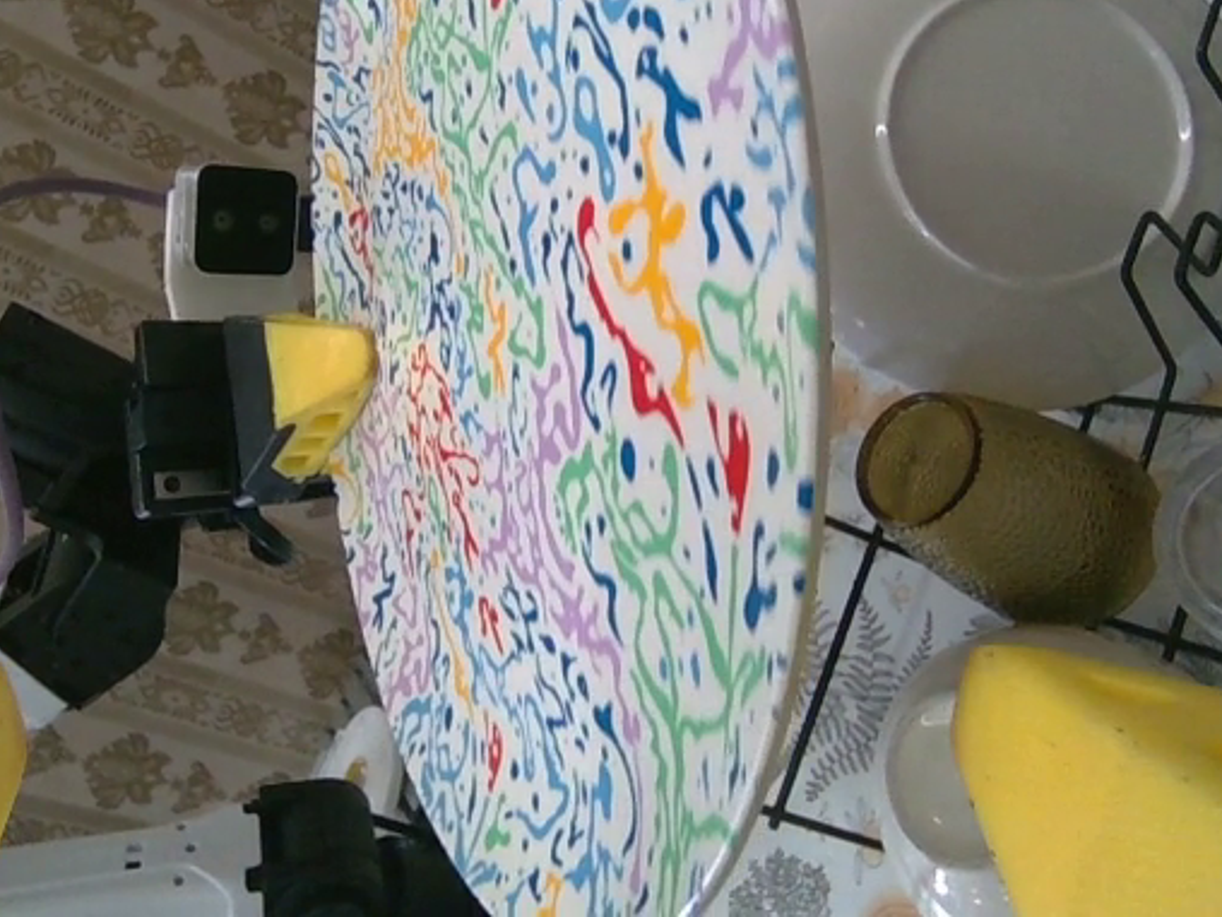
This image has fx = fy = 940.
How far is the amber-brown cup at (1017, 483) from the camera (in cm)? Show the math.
True size: about 6.5 cm
Edge pixels: (969, 593), (1048, 417)
Size in the image = sqrt((1048 - 969)^2 + (593 - 417)^2) = 193 px
Depth = focal length * true size / size in the image = 940 * 6.5 / 193 = 31.7 cm
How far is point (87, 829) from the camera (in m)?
0.795
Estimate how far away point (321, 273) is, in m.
0.319
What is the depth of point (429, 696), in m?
0.239
